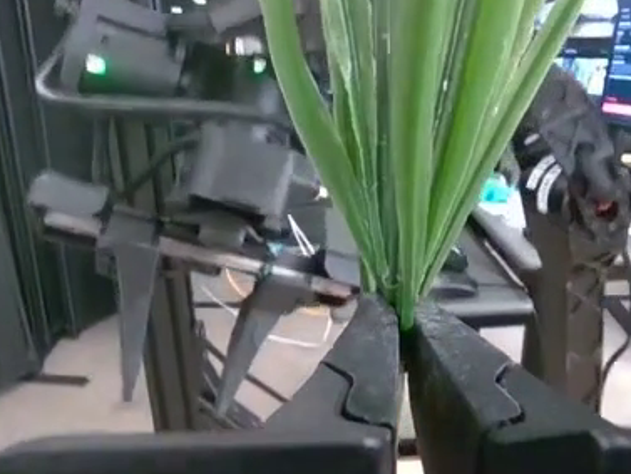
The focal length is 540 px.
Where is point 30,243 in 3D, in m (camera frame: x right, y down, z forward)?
(-1.189, 0.027, 2.366)

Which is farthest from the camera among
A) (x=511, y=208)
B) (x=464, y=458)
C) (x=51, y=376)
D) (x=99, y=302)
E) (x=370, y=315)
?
(x=99, y=302)

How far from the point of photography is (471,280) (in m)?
0.957

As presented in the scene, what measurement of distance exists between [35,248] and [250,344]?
2.400m

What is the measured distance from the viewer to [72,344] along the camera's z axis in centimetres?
258.6

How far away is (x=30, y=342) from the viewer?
7.700ft

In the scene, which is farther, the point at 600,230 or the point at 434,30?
the point at 600,230

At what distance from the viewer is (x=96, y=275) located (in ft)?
8.854

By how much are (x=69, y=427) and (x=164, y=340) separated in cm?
186.3

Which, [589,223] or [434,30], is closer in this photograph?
[434,30]

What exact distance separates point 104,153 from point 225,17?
13.4cm

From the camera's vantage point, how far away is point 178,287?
16.27 inches

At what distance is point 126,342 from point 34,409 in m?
2.175

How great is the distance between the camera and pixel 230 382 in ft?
0.956

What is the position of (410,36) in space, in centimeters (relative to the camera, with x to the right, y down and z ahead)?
(1.7, -3.6, 9.6)

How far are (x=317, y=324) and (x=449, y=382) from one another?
101.13 inches

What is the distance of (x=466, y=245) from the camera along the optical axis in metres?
1.106

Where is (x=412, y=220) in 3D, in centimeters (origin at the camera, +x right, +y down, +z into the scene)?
(1.9, -0.3, 10.3)

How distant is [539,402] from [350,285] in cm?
25.4

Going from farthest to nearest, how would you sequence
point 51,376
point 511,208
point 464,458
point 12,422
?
point 51,376 > point 12,422 > point 511,208 > point 464,458

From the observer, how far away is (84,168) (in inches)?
99.50

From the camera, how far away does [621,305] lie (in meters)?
2.540

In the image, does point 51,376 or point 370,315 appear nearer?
point 370,315
